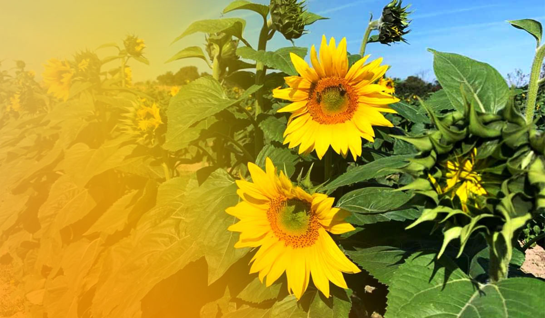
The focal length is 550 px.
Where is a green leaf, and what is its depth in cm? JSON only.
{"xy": [195, 108], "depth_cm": 95.5}
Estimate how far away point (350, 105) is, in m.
0.857
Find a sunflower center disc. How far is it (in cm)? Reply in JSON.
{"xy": [293, 222], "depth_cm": 79.9}
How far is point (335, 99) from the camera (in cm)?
85.0
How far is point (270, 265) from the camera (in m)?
0.806
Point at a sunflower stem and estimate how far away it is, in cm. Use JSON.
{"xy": [260, 82], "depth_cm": 100.4}
